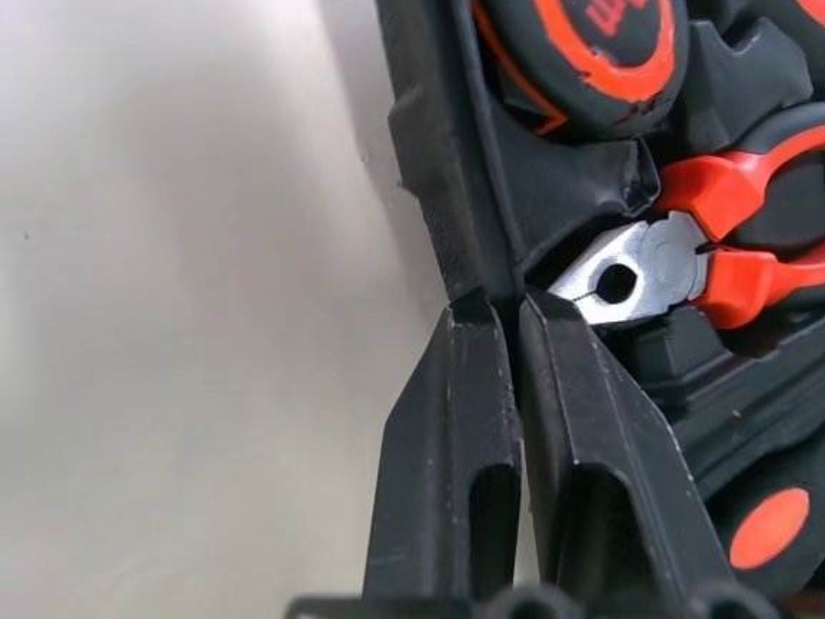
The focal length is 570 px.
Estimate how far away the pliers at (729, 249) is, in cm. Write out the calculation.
Actual size ~ 3.7 cm
Edges: (698, 156), (753, 319)
Apparent size = sqrt((753 - 698)**2 + (319 - 156)**2) = 172 px
Depth = focal length * actual size / apparent size = 570 * 3.7 / 172 = 12.3 cm
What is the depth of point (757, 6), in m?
0.130
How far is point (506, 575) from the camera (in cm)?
6.4
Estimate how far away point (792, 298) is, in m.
0.130
